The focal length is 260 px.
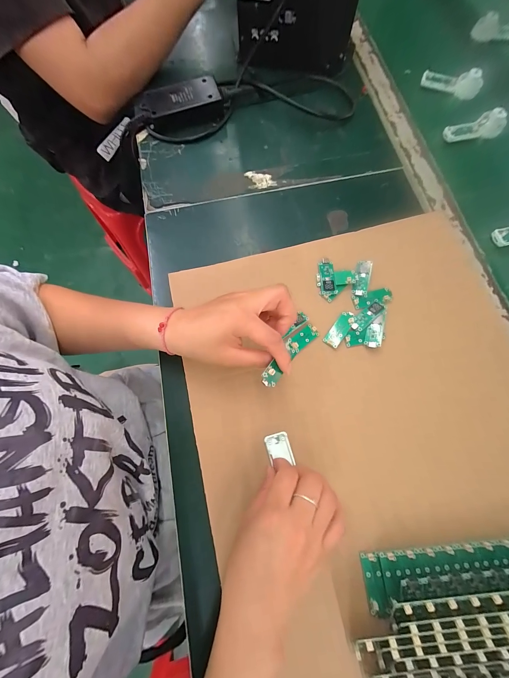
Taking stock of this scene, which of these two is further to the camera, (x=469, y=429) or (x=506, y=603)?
(x=469, y=429)

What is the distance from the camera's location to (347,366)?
0.325m

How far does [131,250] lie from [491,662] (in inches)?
44.24

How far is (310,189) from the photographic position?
39.9 centimetres

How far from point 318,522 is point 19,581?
0.200 m

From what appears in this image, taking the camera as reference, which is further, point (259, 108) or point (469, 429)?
point (259, 108)

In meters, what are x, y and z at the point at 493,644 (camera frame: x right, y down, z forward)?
(0.189, 0.242, 0.207)

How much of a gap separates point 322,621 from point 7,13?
77.6 cm

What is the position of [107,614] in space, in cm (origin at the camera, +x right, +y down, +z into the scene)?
(-10.3, 19.4, 18.3)

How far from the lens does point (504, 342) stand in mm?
325

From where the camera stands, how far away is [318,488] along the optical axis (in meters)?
0.231

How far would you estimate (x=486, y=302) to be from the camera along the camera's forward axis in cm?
33.7

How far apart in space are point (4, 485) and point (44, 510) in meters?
0.030

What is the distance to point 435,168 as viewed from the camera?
40.5 cm

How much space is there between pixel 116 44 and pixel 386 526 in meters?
0.742

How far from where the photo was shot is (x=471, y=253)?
0.354 meters

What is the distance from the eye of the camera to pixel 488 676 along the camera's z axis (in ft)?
0.644

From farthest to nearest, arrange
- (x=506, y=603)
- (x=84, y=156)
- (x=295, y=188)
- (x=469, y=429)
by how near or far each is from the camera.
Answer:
1. (x=84, y=156)
2. (x=295, y=188)
3. (x=469, y=429)
4. (x=506, y=603)

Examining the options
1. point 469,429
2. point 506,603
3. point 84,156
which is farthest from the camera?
point 84,156

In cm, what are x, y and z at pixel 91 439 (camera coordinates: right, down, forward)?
(-12.9, 7.9, 20.7)

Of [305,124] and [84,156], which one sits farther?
[84,156]

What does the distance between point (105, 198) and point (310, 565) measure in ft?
2.796

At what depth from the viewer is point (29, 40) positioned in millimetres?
349
